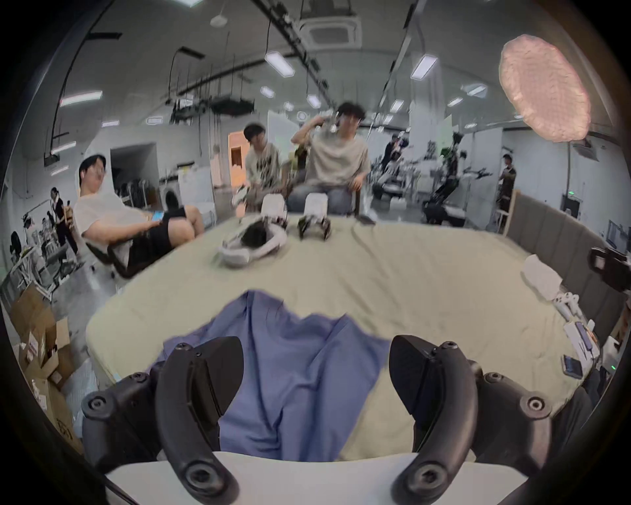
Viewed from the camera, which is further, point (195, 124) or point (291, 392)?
point (195, 124)

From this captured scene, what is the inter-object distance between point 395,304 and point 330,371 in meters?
0.25

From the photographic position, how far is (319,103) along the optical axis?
573.0 cm

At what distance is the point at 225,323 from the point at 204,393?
0.34 m

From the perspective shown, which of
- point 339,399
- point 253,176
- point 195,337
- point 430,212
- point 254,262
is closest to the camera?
point 339,399

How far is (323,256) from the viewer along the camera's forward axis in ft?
2.15

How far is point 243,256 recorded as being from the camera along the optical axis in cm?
55.7

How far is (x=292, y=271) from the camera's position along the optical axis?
1.859 feet

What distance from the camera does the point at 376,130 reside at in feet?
19.17

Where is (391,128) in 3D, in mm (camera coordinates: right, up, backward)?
(2836, 4680, -5618)

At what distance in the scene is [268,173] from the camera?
5.757 feet

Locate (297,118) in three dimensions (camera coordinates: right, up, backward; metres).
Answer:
(-0.717, 5.231, -6.017)

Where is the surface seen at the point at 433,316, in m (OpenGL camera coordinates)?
(0.288, -0.155, -0.380)

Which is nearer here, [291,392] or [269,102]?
[291,392]

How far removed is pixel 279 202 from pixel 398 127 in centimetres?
721.0

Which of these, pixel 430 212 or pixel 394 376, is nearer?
pixel 394 376

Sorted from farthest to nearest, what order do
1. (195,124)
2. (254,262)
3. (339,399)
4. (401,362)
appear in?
(195,124), (254,262), (339,399), (401,362)

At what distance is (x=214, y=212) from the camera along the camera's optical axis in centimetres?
165.0

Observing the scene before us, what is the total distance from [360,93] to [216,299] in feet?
26.87

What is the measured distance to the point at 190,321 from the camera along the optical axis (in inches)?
14.22

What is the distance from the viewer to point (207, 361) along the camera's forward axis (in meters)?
0.06

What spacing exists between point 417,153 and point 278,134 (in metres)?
5.03

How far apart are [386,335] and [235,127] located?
8082 millimetres
